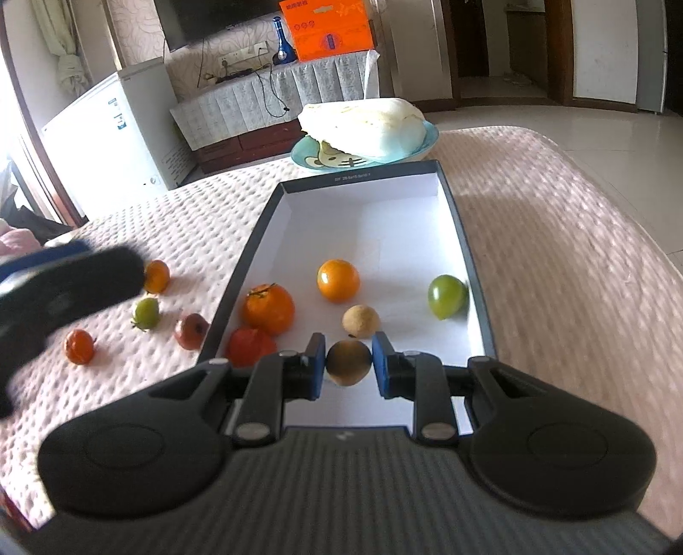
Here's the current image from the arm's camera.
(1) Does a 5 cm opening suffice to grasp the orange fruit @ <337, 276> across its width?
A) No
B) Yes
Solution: B
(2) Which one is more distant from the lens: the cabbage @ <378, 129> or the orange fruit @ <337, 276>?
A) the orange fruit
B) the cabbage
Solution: B
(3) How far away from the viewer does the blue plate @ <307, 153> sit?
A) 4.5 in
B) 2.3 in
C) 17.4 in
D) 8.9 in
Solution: C
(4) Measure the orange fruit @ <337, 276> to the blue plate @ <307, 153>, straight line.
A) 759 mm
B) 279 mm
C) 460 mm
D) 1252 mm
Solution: B
